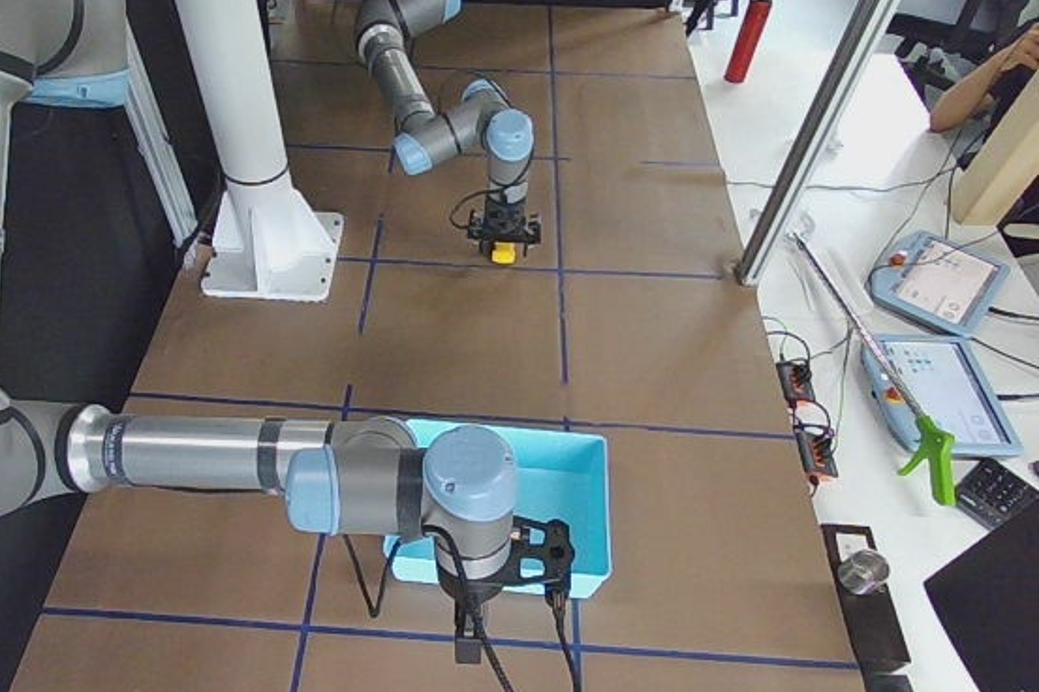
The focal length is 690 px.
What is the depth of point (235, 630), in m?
1.02
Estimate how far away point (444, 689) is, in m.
0.97
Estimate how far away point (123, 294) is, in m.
1.43
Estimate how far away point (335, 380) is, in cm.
129.5
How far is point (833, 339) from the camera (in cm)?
149.3
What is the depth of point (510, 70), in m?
1.95
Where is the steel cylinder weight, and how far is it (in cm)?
(863, 572), 108.4 cm
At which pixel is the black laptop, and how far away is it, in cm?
(987, 598), 90.4 cm
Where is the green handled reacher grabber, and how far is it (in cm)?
(936, 444), 123.1 cm
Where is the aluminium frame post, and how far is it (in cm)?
(797, 187), 124.4 cm
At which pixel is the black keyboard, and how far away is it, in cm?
(991, 493), 125.6 cm
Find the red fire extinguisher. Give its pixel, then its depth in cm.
(750, 29), 198.2 cm
